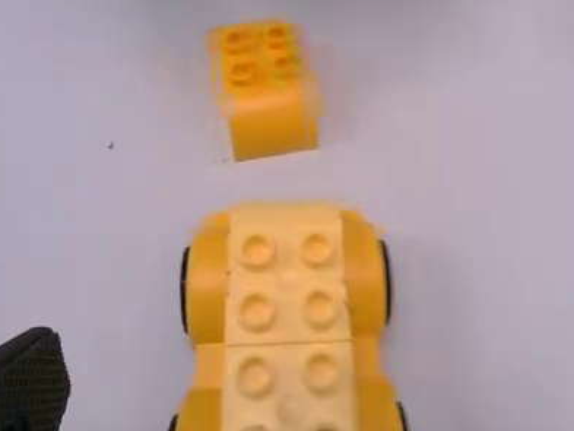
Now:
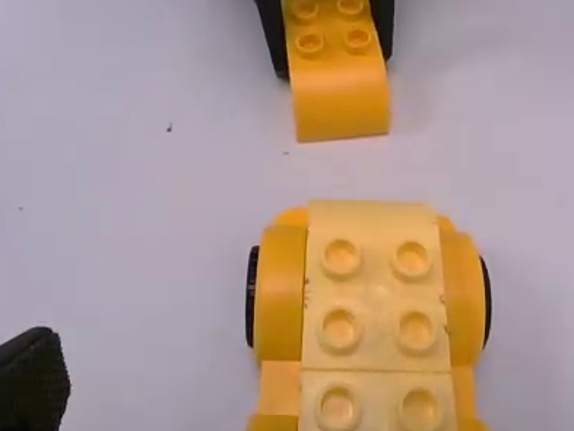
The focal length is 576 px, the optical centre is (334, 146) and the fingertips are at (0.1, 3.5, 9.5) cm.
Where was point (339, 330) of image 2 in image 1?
[256, 311]
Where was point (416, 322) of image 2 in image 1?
[320, 300]
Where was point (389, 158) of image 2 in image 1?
[315, 168]
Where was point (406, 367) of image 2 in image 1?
[312, 338]
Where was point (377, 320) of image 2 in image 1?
[288, 301]
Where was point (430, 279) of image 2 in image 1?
[332, 264]
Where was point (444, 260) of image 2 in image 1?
[345, 248]
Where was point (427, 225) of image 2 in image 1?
[331, 219]
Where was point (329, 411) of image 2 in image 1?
[247, 378]
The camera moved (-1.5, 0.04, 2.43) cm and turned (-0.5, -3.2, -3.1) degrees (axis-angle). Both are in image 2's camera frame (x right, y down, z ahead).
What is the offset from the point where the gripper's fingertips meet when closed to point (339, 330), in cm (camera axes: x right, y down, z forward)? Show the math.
Same point in image 1: (256, 311)
Lens distortion: small
With the camera's turn undone = (256, 311) rotated by (0.5, 3.2, 3.1) degrees = (280, 301)
Parallax in x = 280 - 339 = -59 px
Pixels from centre = 280 - 334 = -54 px
Depth = (focal length * move right - pixels from centre * move ahead) / parallax = (576 * (-1.5) - (-54) * 2.43) / (-59) = (-864 - (-131.22)) / (-59) = -732.78 / (-59) = 12.4 cm
Right of the camera = (x - centre x) * depth / focal length = (339 - 334) * 12.4 / 576 = 0.1 cm
Down from the camera = (y - centre y) * depth / focal length = (330 - 146) * 12.4 / 576 = 4.0 cm
Offset = (right, down, depth) - fingertips = (0.1, 4.0, 12.4) - (0.1, 3.5, 9.5) = (0.0, 0.5, 2.9) cm
If I closed now, would that point be between the fingertips? no
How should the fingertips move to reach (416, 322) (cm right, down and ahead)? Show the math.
Same point in image 1: (320, 300)
Lens distortion: small
With the camera's turn undone = (320, 300) rotated by (0.5, 3.2, 3.1) degrees = (344, 294)
Parallax in x = 344 - 416 = -72 px
Pixels from centre = 344 - 334 = 10 px
Depth = (focal length * move right - pixels from centre * move ahead) / parallax = (576 * (-1.5) - 10 * 2.43) / (-72) = (-864 - 24.3) / (-72) = -888.3 / (-72) = 12.3 cm
Right of the camera = (x - centre x) * depth / focal length = (416 - 334) * 12.3 / 576 = 1.8 cm
Down from the camera = (y - centre y) * depth / focal length = (322 - 146) * 12.3 / 576 = 3.8 cm
Offset = (right, down, depth) - fingertips = (1.8, 3.8, 12.3) - (0.1, 3.5, 9.5) = (1.7, 0.3, 2.8) cm
If I closed now, would that point be between the fingertips? no
